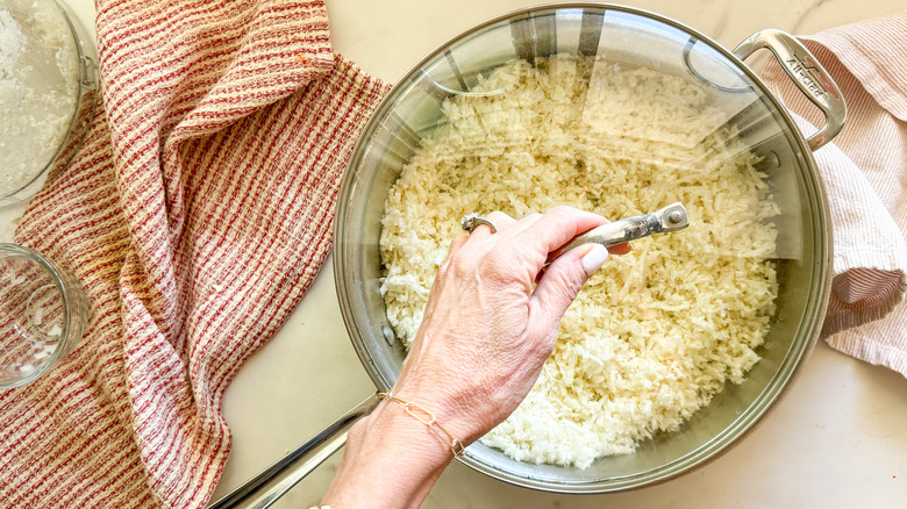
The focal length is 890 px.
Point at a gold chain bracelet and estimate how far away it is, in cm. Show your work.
Pixel: (427, 422)
Edges: (378, 393), (464, 450)
Size in pixels = sqrt((464 - 378)**2 + (450 - 393)**2) = 103 px
True size ~ 5.8 cm
Distance = focal length * true size / size in pixels = 890 * 5.8 / 103 = 50.1 cm
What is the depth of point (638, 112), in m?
0.607
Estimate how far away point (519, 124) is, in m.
0.626
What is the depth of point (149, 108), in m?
0.657
